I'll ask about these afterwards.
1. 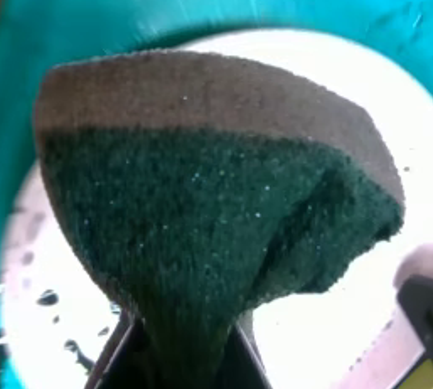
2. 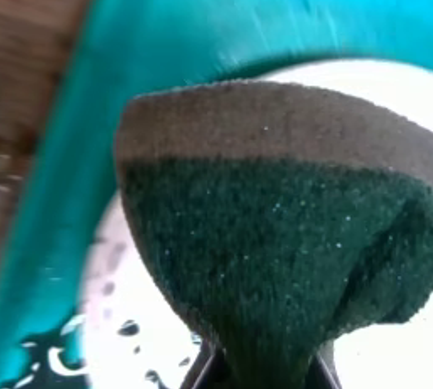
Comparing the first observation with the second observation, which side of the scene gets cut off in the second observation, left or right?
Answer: right
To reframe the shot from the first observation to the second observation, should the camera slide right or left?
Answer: left
